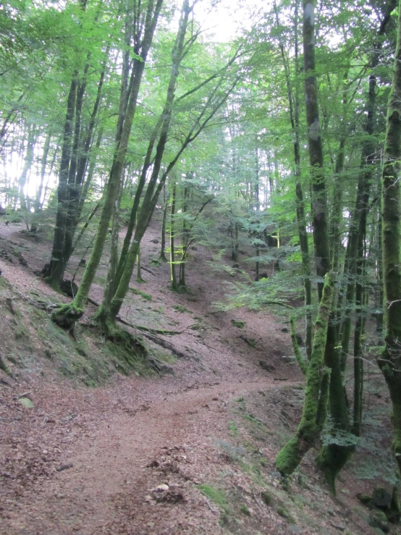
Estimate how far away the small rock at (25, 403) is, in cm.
566.8
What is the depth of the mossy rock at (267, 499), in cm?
457.4
